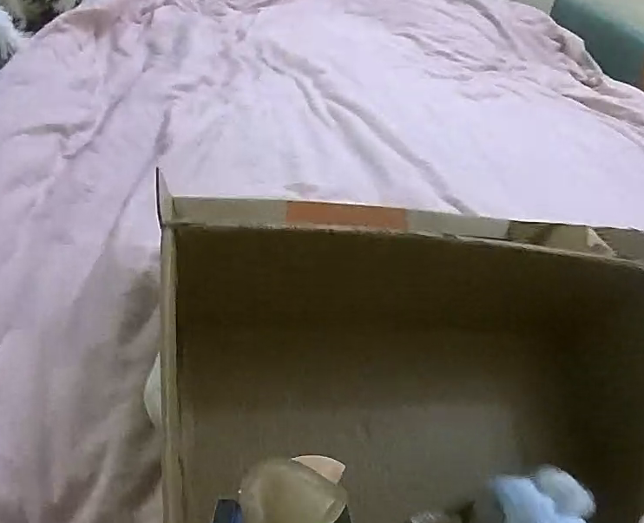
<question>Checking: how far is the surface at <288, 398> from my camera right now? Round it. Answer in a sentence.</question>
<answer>From the lens, the surface at <288, 398> is about 12 in away.</answer>
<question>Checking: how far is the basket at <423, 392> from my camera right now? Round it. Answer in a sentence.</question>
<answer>From the lens, the basket at <423, 392> is about 12 in away.</answer>
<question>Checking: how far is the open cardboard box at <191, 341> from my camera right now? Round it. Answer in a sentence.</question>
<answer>From the lens, the open cardboard box at <191, 341> is about 12 in away.</answer>
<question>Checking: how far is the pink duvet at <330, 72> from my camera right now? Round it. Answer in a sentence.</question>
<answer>From the lens, the pink duvet at <330, 72> is about 35 in away.</answer>
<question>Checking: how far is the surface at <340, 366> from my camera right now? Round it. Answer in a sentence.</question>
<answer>From the lens, the surface at <340, 366> is about 12 in away.</answer>
